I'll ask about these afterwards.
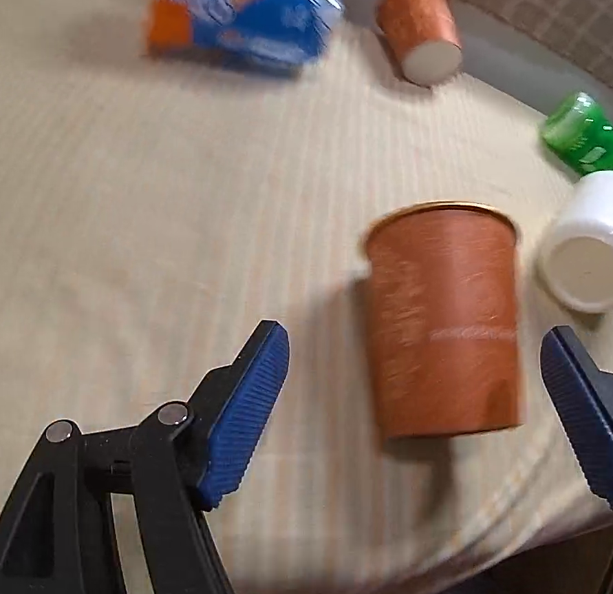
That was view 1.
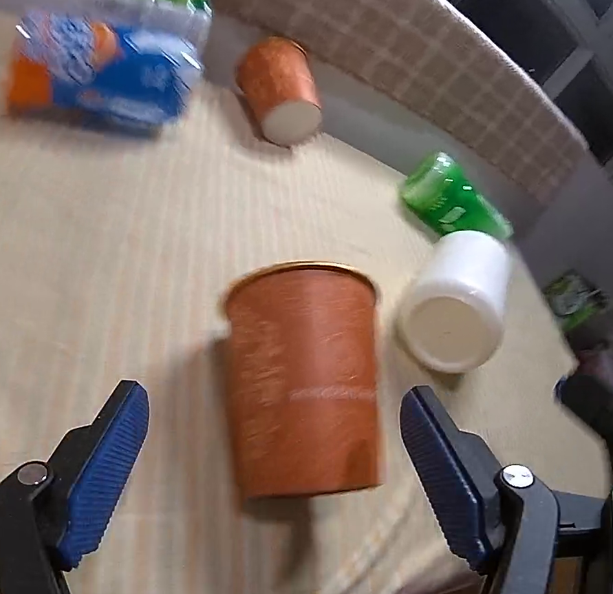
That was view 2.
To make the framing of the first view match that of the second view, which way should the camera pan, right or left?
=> Right.
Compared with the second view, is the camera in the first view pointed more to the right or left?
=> Left.
